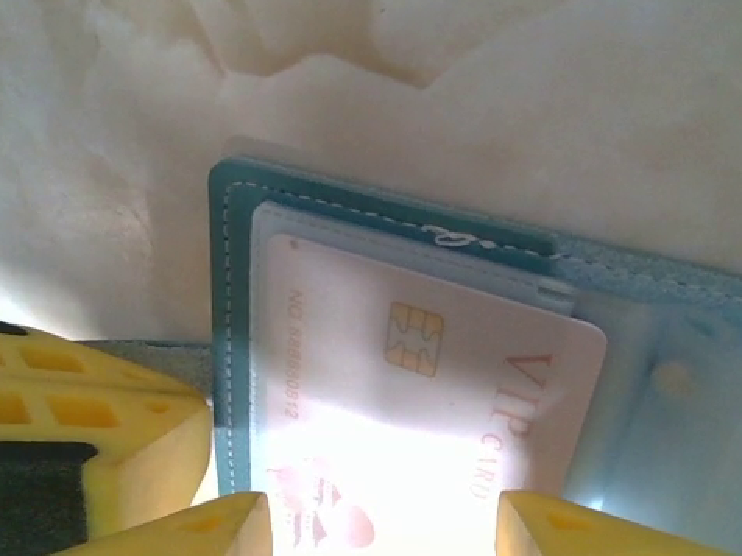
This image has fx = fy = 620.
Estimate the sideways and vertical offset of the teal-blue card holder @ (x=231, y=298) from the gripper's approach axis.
Left by 28 mm, up by 22 mm
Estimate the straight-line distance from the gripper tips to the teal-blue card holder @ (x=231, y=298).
About 48 mm
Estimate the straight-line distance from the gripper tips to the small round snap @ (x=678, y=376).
About 48 mm
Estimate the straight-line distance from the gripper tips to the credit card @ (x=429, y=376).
About 23 mm
